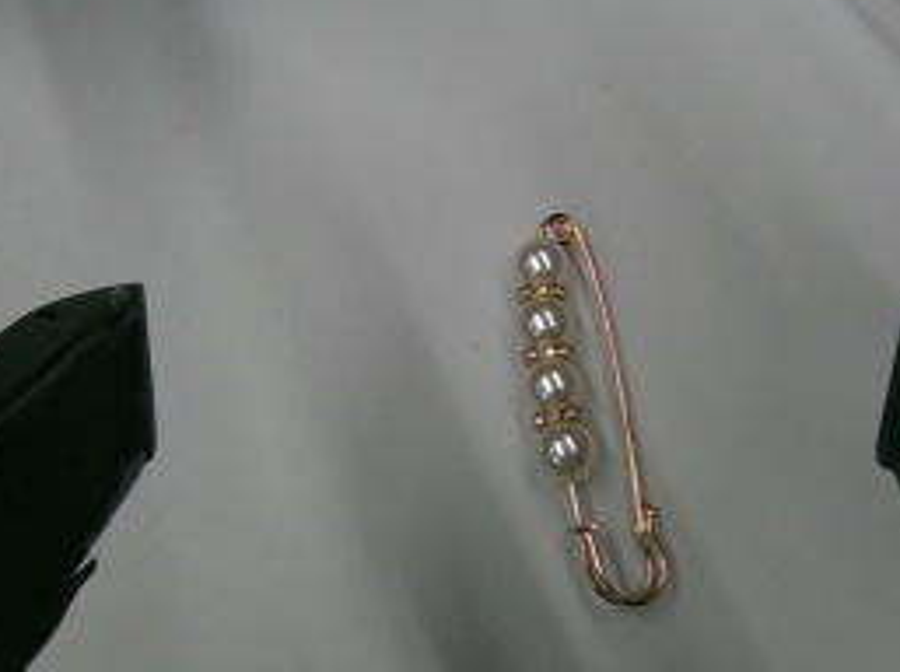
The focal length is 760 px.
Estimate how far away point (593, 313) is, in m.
0.157
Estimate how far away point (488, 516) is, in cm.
14.4
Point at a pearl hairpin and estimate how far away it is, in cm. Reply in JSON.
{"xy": [558, 386], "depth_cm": 15.0}
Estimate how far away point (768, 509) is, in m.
0.138
